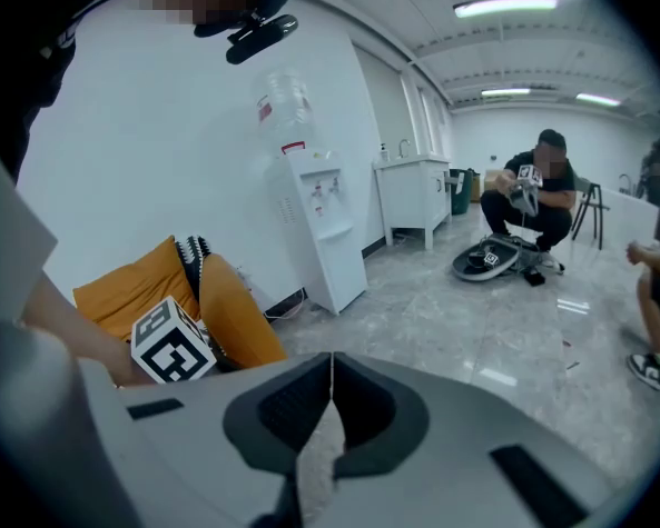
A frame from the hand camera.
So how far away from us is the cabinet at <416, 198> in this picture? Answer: around 125.4 centimetres
